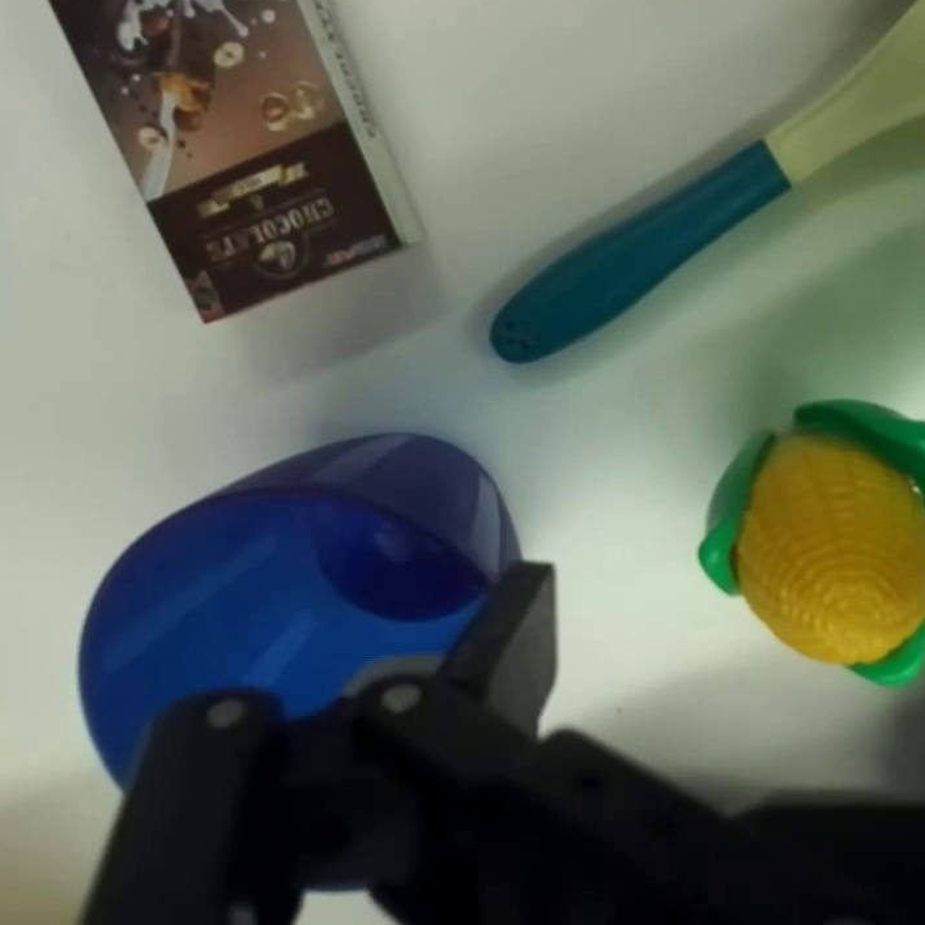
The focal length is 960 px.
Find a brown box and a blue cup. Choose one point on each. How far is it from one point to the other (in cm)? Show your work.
Brown box: pixel (217, 71), depth ≈ 18.9 cm
Blue cup: pixel (316, 576), depth ≈ 23.9 cm
Gap across the image ≈ 10.6 cm
Depth gap = 23.9 − 18.9 = 5.0 cm
Distance = √(gap across the image² + depth gap²) = √(10.6² + 5.0²) = 11.7 cm
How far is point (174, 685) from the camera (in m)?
0.185
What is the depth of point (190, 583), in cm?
18.8
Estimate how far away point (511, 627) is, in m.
0.128
